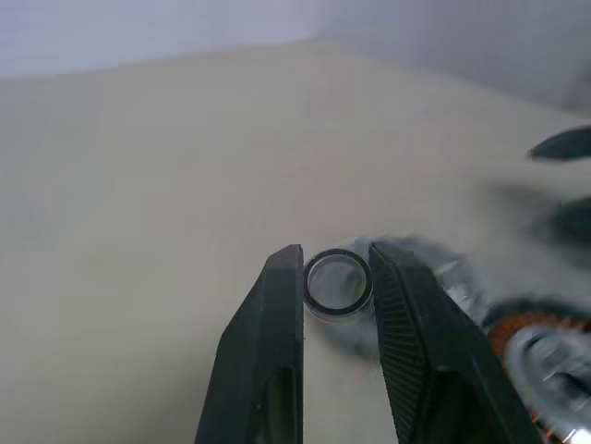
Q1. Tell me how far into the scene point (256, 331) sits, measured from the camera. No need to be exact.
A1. around 6 cm

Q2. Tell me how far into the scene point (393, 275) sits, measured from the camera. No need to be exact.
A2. around 8 cm

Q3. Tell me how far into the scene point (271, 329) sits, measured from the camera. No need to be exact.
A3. around 6 cm

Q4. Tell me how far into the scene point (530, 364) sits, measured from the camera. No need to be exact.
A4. around 16 cm

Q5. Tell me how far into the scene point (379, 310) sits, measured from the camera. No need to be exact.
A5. around 8 cm

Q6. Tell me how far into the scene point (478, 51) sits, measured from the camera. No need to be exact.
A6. around 97 cm

